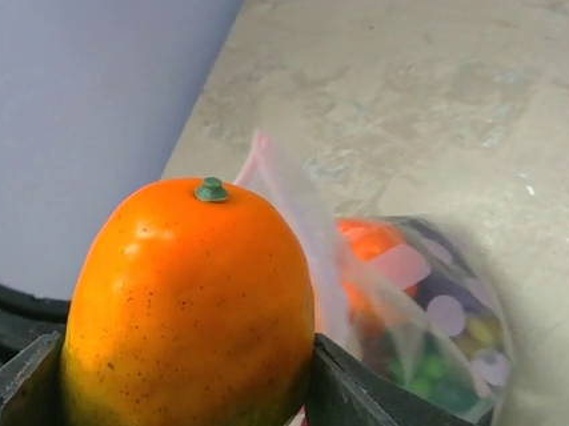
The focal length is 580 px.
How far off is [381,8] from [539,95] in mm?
205

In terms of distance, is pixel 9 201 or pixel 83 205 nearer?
pixel 9 201

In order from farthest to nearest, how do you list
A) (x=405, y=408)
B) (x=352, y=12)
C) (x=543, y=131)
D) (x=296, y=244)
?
(x=352, y=12)
(x=543, y=131)
(x=296, y=244)
(x=405, y=408)

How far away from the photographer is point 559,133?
0.490 metres

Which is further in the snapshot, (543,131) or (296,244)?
(543,131)

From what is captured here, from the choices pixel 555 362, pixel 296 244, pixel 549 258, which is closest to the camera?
pixel 296 244

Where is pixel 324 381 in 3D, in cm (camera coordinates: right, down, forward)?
(0.8, 3.6, 12.3)

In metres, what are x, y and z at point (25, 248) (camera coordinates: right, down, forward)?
(-0.300, 0.040, 0.636)

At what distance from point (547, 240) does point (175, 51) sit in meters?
0.497

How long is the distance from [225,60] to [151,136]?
136mm

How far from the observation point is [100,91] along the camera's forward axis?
676 mm

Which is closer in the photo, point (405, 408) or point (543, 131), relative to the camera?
point (405, 408)

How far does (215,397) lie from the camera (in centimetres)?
11.1

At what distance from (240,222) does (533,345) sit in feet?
1.254

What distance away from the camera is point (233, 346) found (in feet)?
0.362

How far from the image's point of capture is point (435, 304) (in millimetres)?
376

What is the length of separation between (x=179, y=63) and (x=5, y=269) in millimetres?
343

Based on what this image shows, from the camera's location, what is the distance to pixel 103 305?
0.108m

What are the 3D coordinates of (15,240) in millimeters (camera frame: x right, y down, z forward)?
(-308, 30, 625)

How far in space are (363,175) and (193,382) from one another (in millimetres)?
475

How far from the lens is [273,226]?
118mm

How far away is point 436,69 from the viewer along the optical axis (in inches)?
22.65

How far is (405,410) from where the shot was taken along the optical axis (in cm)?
9.4
